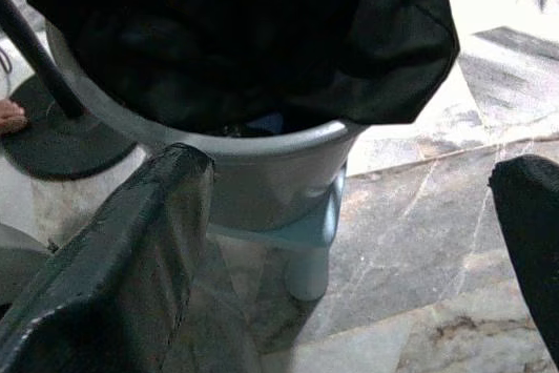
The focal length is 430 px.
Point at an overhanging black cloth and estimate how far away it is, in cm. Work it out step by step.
Pixel: (388, 30)
Opposite edges: (56, 25), (449, 9)
Size in the image = √((449 - 56)² + (25 - 9)²) = 393 px
Real size ≈ 29.2 cm
Depth = focal length · real size / size in the image = 430 · 29.2 / 393 = 31.9 cm
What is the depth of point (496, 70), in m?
1.096
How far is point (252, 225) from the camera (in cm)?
54.3
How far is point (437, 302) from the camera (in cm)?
81.1
